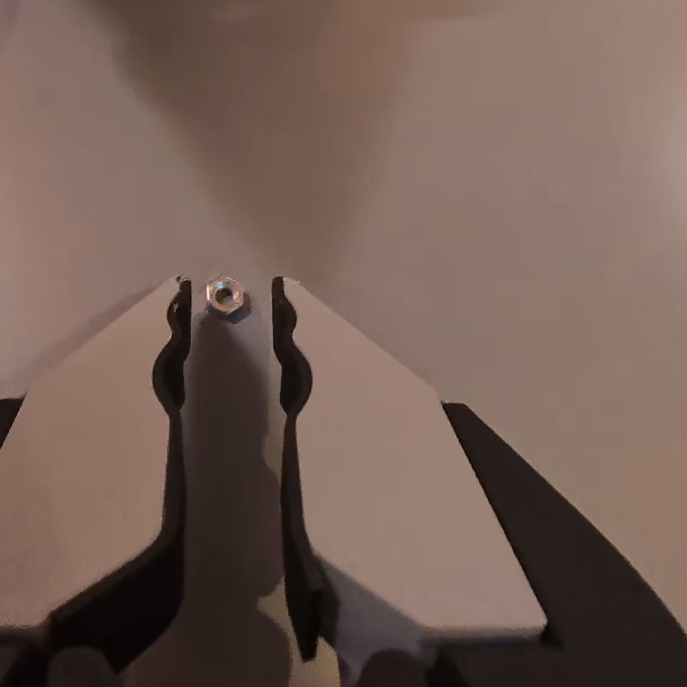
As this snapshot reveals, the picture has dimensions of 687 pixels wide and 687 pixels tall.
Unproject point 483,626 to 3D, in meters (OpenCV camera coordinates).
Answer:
(0.014, 0.030, 0.068)

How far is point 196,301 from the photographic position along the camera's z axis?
6.37 inches

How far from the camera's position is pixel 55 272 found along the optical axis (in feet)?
0.50

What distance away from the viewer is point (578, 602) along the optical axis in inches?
2.84

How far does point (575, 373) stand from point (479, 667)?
0.445 feet

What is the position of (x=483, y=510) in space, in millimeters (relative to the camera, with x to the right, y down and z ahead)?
(17, 21, 81)

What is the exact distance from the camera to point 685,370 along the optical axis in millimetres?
197

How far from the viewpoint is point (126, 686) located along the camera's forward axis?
0.433 ft

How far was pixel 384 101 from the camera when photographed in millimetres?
196

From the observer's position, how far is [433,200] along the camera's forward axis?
190 mm

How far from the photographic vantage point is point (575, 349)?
0.19 metres

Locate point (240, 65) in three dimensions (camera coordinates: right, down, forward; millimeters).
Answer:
(-34, -87, 186)

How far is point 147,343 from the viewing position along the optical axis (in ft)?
0.34
